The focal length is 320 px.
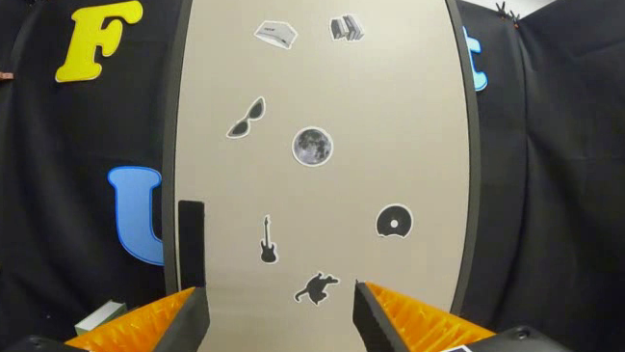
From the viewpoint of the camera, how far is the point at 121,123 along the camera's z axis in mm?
815

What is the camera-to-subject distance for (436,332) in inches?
3.95

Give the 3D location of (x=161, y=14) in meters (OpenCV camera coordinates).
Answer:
(-0.492, -0.610, 0.831)

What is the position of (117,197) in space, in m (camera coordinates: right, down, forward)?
(-0.569, 0.082, 0.800)

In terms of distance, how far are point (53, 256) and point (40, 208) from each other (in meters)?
0.19

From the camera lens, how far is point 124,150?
2.677 feet

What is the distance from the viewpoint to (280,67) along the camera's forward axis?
36.2 centimetres

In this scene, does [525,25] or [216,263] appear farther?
[525,25]

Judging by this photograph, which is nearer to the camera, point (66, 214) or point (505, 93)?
point (66, 214)

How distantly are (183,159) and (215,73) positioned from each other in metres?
0.13

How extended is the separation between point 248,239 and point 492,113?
3.400 ft

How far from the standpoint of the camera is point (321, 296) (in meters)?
0.36

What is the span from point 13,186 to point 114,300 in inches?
22.86

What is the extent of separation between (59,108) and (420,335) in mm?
1159

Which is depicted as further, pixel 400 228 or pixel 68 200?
pixel 68 200

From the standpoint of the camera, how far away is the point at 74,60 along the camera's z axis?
786 millimetres

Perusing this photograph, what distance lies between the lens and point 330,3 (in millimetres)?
365

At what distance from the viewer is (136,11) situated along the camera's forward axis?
32.19 inches

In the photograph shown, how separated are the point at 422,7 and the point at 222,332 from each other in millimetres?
573

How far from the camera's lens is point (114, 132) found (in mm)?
812

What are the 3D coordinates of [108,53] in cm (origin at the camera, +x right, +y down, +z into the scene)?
(-66.5, -45.5, 80.5)
